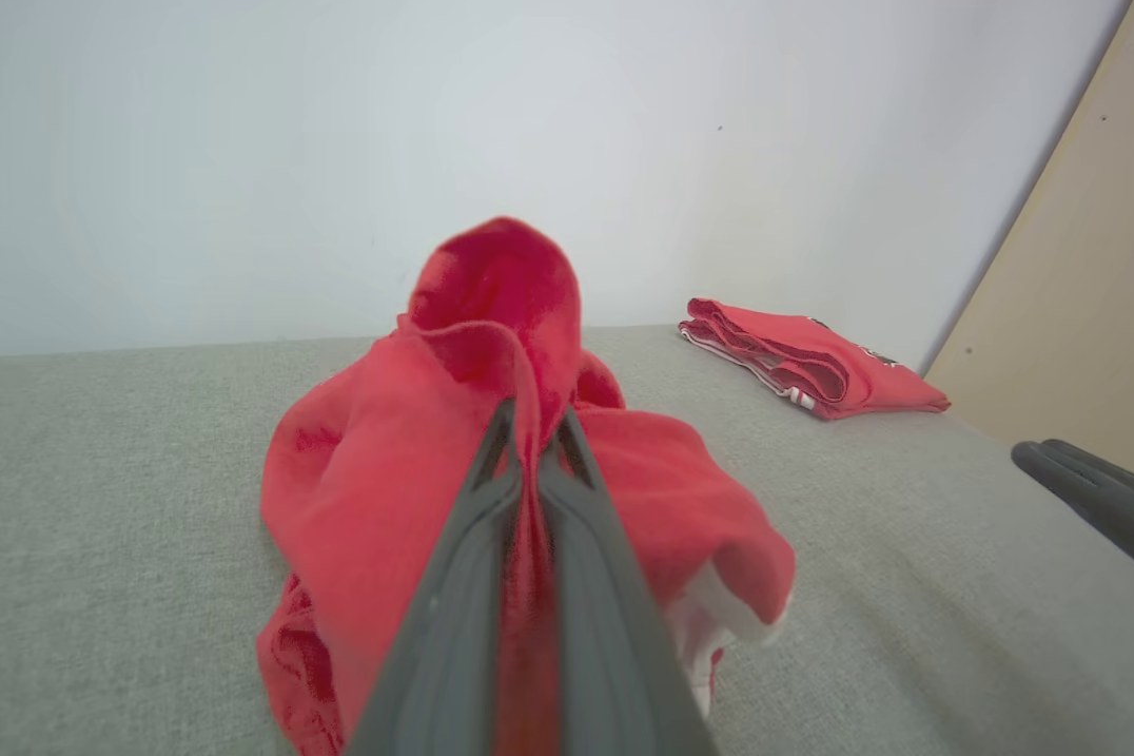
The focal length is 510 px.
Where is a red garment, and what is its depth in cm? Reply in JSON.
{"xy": [839, 380], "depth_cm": 37.7}
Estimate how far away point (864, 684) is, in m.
0.202
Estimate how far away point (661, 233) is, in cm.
66.5
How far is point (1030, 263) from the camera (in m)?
1.002
